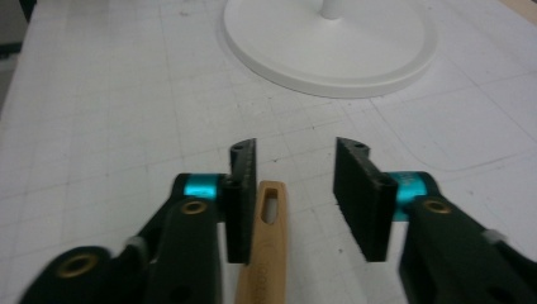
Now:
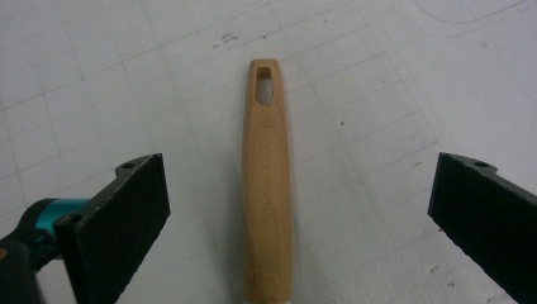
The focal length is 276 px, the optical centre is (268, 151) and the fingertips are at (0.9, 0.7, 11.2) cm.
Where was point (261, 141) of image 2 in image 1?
[261, 260]
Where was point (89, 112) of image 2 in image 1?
[102, 206]
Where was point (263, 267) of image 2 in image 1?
out of view
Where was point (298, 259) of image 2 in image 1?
out of view
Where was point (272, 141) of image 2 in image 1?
[272, 261]
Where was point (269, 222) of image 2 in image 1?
out of view
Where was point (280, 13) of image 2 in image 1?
[291, 143]
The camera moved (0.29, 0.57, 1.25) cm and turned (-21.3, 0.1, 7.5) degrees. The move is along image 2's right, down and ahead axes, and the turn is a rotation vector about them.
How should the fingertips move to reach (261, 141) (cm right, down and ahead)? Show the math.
Same point in image 1: (261, 260)
Lens distortion: small
With the camera's turn undone = (261, 260) rotated by (21.3, -0.1, -7.5) degrees = (268, 152)
Shift in y = 152 - 141 = 11 px
Pixels from centre = 152 - 151 = 1 px
Depth = (focal length * move down - pixels from centre * move ahead) / shift = (276 * 0.57 - 1 * 1.25) / 11 = (157.32 - 1.25) / 11 = 156.07 / 11 = 14.2 cm
Right of the camera = (x - centre x) * depth / focal length = (261 - 268) * 14.2 / 276 = -0.4 cm
Down from the camera = (y - centre y) * depth / focal length = (141 - 151) * 14.2 / 276 = -0.5 cm
From the fingertips = (right, down, depth) - fingertips = (-0.4, -0.5, 14.2) - (0.9, 0.7, 11.2) = (-1.3, -1.2, 3.0) cm
If I closed now, would that point be between the fingertips? no
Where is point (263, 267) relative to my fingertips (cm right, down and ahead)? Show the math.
Same point in image 1: out of view, so can't triangulate
Depth ~ 11.9 cm
Right of the camera = (x - centre x) * depth / focal length = (263 - 268) * 11.9 / 276 = -0.2 cm
Down from the camera = (y - centre y) * depth / focal length = (267 - 151) * 11.9 / 276 = 5.0 cm
From the fingertips = (right, down, depth) - fingertips = (-0.2, 5.0, 11.9) - (0.9, 0.7, 11.2) = (-1.1, 4.3, 0.7) cm
If I closed now, would that point be between the fingertips? no
